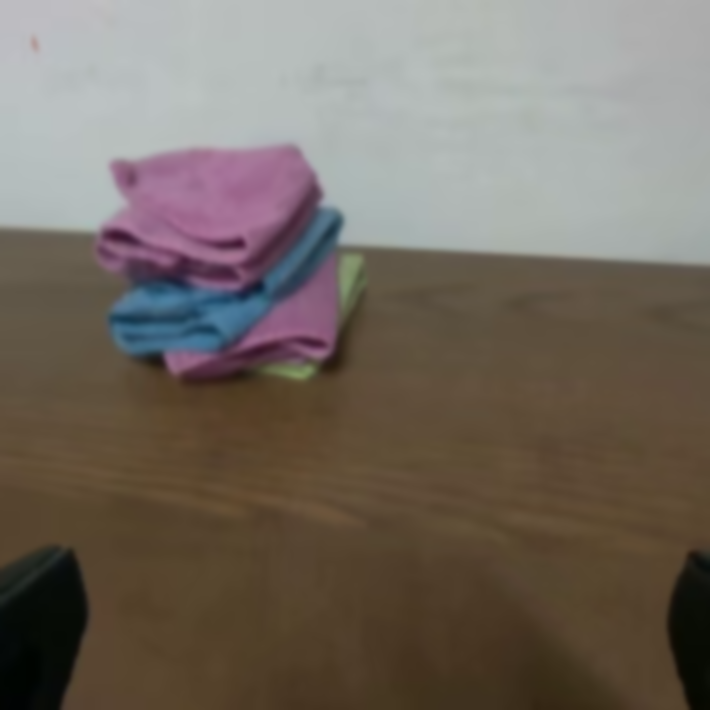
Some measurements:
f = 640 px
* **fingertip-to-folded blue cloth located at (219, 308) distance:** 32.2 cm.
